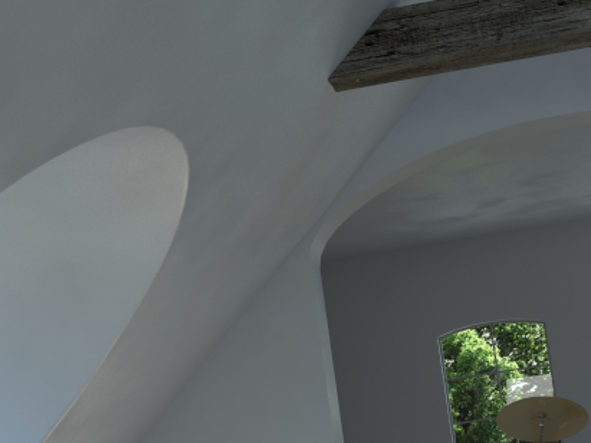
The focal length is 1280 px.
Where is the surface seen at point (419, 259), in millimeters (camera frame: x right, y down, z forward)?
(1098, 337, 11309)

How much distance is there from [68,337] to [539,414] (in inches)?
170

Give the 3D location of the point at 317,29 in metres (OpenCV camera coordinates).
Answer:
(0.08, -0.67, 4.59)

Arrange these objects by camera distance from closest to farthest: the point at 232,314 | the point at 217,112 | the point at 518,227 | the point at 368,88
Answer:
the point at 217,112, the point at 368,88, the point at 232,314, the point at 518,227

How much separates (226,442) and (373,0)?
2.37m

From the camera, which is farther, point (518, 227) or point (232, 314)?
point (518, 227)

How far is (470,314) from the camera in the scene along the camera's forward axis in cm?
1113

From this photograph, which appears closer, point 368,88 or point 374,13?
point 374,13

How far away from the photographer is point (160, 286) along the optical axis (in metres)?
5.02

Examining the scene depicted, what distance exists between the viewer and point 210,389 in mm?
6199

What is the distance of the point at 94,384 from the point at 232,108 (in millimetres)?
1384

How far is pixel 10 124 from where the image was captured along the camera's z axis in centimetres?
334

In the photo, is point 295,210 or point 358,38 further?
point 295,210

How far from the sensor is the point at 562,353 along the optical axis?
10909 mm

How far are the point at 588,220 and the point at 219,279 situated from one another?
6.21 metres

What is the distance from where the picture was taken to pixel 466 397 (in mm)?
11119

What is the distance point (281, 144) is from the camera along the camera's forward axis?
5.07 m

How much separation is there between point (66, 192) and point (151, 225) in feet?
1.12

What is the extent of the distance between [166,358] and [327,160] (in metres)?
1.13

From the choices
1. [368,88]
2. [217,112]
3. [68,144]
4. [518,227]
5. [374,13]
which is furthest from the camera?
[518,227]

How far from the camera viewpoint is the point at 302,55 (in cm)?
464

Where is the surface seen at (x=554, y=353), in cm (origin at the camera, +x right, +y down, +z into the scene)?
(225, 114, 1092)

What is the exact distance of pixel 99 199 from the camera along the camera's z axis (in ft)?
15.2
